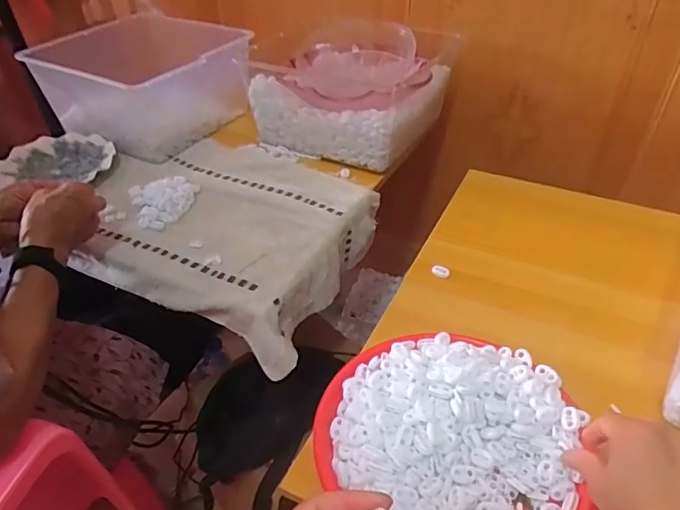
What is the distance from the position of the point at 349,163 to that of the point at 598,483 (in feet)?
1.905

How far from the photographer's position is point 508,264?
2.209ft

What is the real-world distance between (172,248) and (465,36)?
0.609 metres

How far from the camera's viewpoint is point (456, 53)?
0.926 m

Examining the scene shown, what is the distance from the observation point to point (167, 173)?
2.630 feet

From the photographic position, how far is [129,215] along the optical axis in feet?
2.371

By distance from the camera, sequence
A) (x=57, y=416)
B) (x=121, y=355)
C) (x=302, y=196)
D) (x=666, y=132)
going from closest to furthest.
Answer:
(x=57, y=416), (x=121, y=355), (x=302, y=196), (x=666, y=132)

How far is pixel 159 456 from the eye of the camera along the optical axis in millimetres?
1029

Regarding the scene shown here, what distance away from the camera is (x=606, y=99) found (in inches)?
34.05

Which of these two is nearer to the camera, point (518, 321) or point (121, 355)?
point (518, 321)

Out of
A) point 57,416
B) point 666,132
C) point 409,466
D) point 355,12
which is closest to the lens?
point 409,466

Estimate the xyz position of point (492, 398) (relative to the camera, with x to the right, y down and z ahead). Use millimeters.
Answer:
(142, 134, 470)

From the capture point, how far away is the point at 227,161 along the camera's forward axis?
33.12 inches

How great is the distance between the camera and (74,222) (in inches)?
22.75

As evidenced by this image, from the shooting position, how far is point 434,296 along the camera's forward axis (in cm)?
61.1

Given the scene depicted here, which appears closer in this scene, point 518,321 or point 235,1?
point 518,321

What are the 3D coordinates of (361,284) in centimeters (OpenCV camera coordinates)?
(5.2, 7.4, 125.1)

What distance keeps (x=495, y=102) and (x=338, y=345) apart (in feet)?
1.705

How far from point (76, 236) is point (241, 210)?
0.227m

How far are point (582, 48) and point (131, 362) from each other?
2.704 ft

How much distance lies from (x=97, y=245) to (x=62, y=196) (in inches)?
4.64

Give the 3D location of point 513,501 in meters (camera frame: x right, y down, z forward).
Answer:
(0.145, 0.207, 0.417)

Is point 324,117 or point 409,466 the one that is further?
point 324,117
